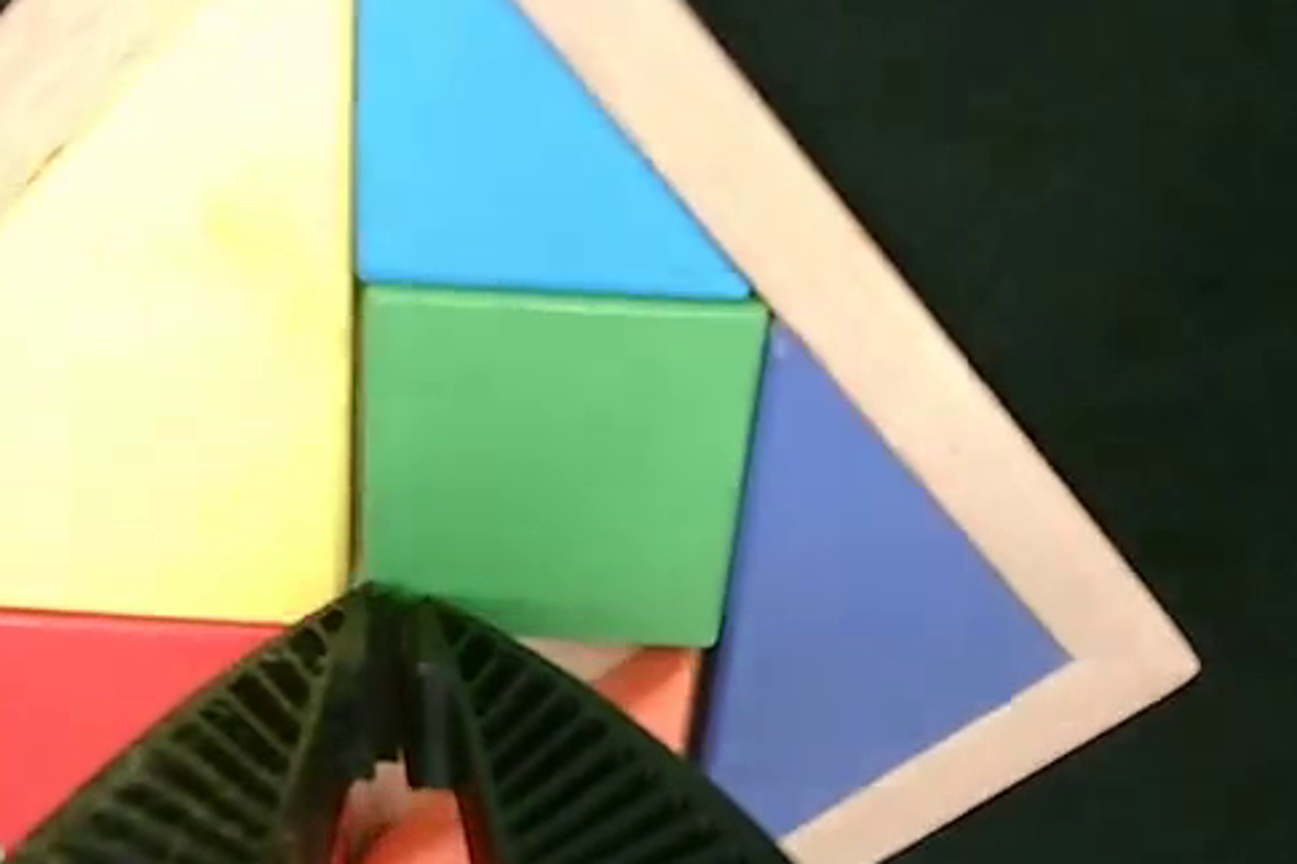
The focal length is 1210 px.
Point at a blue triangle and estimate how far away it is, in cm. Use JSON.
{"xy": [501, 180], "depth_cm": 11.3}
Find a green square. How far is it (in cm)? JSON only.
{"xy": [554, 440], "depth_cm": 12.5}
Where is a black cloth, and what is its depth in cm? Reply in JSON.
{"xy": [1065, 60], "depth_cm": 10.9}
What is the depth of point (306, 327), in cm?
12.0
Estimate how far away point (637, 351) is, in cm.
12.0
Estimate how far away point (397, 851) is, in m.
0.148
